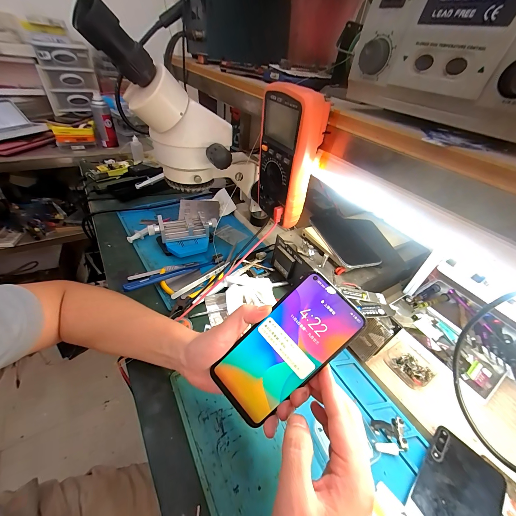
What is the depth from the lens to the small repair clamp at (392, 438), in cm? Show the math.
Opposite edges: (391, 419), (398, 454)
Actual span across the view ≈ 4.4 cm
Span in the image = √((398 − 391)² + (454 − 419)²) = 36 px
Focal length ≈ 240 px
Distance from the camera = focal length × actual span / span in the image = 240 × 4.4 / 36 = 29.3 cm
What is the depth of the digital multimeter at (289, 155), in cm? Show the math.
Opposite edges: (301, 86), (269, 217)
Actual span across the view ≈ 19.4 cm
Span in the image = √((301 − 269)² + (217 − 86)²) = 135 px
Distance from the camera = focal length × actual span / span in the image = 240 × 19.4 / 135 = 34.5 cm
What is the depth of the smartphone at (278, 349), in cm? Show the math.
Opposite edges: (230, 403), (343, 295)
Actual span across the view ≈ 15.8 cm
Span in the image = √((343 − 230)² + (403 − 295)²) = 156 px
Distance from the camera = focal length × actual span / span in the image = 240 × 15.8 / 156 = 24.3 cm
